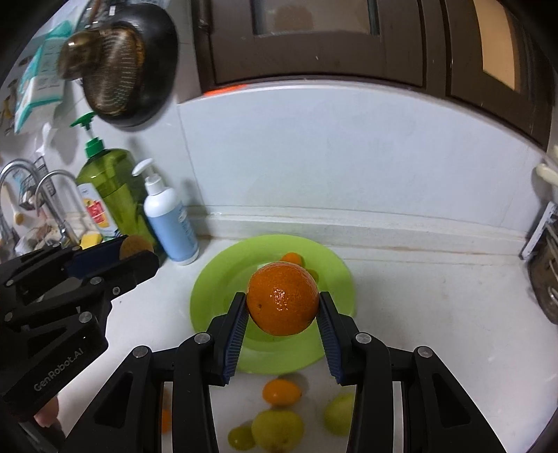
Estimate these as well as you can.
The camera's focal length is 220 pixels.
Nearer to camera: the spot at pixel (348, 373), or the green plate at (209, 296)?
spot at pixel (348, 373)
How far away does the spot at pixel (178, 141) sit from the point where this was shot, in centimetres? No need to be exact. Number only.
29
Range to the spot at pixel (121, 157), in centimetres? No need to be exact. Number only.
24
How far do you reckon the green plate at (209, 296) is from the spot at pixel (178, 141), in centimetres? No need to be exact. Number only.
24
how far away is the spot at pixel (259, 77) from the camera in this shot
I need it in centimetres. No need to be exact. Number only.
26
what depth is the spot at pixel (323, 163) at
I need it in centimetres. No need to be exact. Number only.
28
